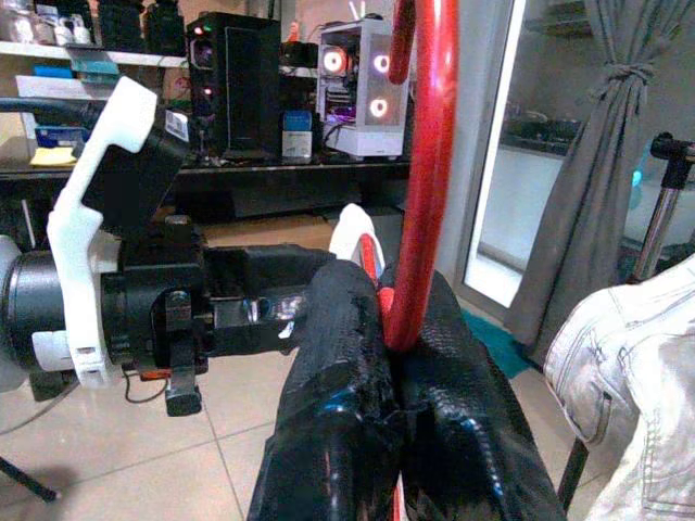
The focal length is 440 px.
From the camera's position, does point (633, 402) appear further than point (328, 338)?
Yes

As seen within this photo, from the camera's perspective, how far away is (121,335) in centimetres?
15.9

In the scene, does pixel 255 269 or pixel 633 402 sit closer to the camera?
pixel 255 269

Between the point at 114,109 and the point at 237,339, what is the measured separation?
0.300 ft

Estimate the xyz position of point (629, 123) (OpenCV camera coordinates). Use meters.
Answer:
(0.728, -0.336, 1.115)

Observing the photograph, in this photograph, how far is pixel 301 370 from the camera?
0.207ft

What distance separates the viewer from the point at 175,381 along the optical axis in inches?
6.42

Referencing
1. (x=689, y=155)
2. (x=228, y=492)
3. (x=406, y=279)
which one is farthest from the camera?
(x=228, y=492)

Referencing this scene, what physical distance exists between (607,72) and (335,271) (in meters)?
1.349

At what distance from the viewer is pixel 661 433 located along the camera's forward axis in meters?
0.337

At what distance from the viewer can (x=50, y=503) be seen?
3.203 feet

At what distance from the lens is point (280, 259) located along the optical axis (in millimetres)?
199

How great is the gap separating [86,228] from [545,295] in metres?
1.354

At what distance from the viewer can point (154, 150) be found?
139mm

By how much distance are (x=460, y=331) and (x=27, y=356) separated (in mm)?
167

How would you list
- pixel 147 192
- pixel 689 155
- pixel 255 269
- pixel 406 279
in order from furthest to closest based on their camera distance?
pixel 689 155 > pixel 255 269 > pixel 147 192 > pixel 406 279

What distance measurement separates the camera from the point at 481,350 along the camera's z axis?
0.068 meters

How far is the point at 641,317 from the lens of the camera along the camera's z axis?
16.45 inches

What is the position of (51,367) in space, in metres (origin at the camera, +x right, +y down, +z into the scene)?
(-0.110, 0.042, 0.165)

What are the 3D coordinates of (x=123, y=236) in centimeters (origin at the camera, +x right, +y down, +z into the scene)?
(-7.6, -0.6, 15.0)

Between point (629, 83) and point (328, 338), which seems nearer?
point (328, 338)

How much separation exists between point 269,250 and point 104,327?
7.2 cm

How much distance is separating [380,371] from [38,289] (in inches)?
5.93
